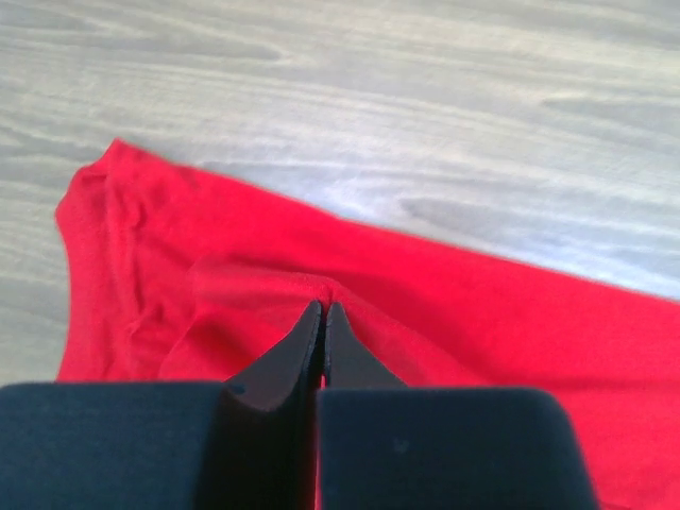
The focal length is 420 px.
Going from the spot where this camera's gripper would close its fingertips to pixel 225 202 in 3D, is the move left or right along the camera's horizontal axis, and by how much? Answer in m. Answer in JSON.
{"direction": "left", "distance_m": 0.061}

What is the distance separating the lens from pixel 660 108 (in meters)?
0.21

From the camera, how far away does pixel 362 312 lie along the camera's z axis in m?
0.23

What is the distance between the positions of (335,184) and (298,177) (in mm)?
22

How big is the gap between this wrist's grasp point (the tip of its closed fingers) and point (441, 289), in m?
0.10

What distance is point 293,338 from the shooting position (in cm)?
10.7

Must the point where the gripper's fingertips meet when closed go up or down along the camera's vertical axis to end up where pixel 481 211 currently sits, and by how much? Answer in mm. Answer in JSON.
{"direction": "up", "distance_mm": 45}

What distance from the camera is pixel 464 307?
0.733 feet

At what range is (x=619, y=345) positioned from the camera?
0.21m

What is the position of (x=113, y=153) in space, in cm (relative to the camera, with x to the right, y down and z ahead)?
(-13.6, -6.3, 24.4)

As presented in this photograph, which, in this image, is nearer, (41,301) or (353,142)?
(353,142)

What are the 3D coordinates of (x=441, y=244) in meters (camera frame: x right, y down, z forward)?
(0.053, -0.008, 0.225)

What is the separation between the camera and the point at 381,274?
0.23m

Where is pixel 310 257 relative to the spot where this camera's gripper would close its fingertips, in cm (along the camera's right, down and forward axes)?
(-1.1, -2.0, 8.3)

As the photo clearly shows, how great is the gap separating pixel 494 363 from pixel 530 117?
0.438ft

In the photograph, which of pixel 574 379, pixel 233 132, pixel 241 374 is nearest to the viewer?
pixel 241 374

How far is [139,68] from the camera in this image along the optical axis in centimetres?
24.7

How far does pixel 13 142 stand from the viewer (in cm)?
25.6

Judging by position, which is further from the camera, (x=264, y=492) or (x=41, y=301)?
(x=41, y=301)

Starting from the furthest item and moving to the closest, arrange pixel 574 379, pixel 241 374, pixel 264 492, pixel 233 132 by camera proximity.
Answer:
pixel 233 132
pixel 574 379
pixel 241 374
pixel 264 492

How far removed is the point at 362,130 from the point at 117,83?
0.15m

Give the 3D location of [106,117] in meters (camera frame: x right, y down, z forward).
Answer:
(-0.142, -0.086, 0.249)

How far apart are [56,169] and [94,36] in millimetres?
84

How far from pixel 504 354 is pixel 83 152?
0.889 feet

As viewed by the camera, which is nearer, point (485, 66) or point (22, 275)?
point (485, 66)

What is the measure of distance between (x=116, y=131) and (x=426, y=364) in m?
0.23

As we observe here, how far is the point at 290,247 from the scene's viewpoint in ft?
0.76
